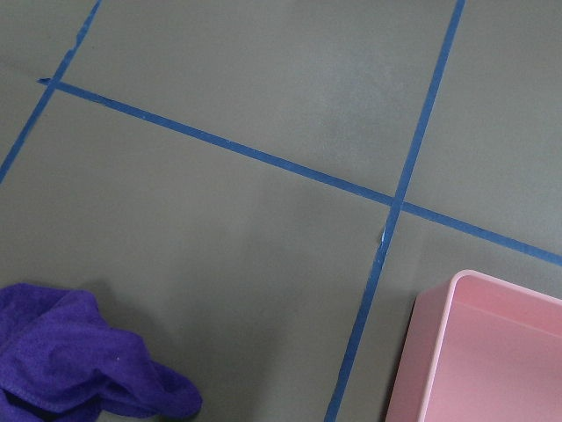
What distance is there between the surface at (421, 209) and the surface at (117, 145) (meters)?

0.332 meters.

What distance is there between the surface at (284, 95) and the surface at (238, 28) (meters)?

0.102 meters.

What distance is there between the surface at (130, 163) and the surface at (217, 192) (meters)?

0.099 meters.

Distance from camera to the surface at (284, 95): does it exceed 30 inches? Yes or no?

No.

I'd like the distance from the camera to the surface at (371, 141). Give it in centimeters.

44.3 centimeters.

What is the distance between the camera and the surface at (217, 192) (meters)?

0.427 meters.

